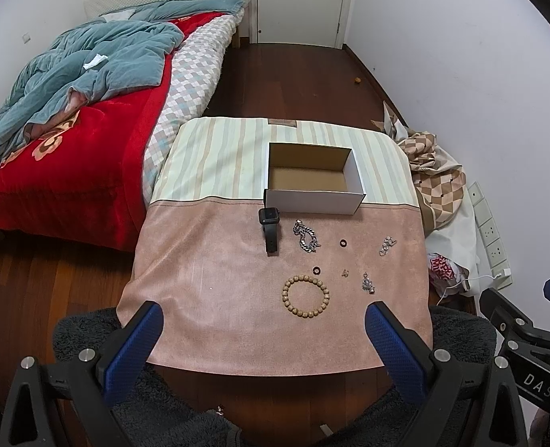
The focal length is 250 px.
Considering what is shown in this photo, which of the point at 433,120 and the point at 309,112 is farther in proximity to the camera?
the point at 309,112

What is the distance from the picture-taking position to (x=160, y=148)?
517mm

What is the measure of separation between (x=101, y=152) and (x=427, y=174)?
1.136m

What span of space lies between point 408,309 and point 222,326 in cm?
33.3

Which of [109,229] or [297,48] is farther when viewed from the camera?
[297,48]

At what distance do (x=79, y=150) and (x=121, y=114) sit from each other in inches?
6.12

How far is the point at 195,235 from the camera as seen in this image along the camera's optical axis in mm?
430

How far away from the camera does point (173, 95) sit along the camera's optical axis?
0.631 metres

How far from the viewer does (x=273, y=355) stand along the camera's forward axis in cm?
34.3

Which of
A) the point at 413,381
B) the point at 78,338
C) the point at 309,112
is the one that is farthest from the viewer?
the point at 309,112

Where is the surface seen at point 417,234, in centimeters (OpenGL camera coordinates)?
(31.0, -2.1, -46.9)

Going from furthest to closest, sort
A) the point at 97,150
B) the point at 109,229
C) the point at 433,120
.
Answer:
the point at 433,120 → the point at 109,229 → the point at 97,150

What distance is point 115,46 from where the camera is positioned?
0.663 meters

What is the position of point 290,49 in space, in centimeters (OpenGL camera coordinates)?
(17.1, 167.4, -192.8)

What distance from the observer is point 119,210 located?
531 mm

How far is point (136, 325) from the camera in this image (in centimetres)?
8.3

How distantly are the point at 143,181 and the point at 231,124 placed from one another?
0.868 feet

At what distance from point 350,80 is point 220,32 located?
1100 millimetres

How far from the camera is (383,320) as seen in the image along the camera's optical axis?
9.2cm

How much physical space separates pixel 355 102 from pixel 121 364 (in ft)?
5.821

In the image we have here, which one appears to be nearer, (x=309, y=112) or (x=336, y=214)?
(x=336, y=214)

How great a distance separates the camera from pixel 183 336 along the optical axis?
34.5 cm

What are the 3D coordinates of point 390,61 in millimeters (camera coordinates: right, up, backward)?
(811, 1123, -1291)
